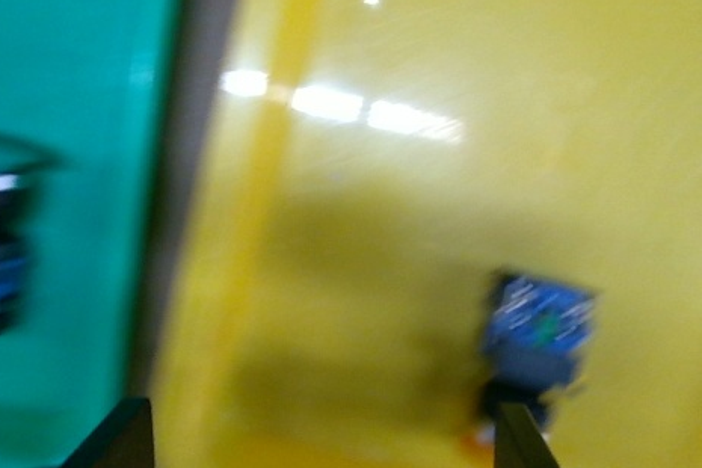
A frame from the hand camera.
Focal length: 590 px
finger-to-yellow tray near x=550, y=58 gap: 16.7 centimeters.
